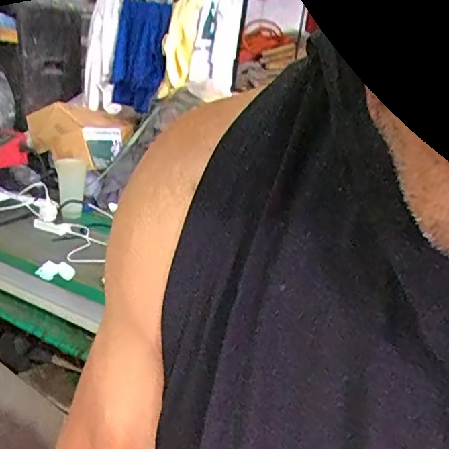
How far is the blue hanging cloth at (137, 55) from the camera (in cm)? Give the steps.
Endpoints: (152, 1), (136, 111)
Real size ≈ 41.5 cm
Size in the image = √((152 - 136)² + (111 - 1)²) = 111 px
Focal length ≈ 500 px
Distance from the camera = focal length × real size / size in the image = 500 × 41.5 / 111 = 186.9 cm
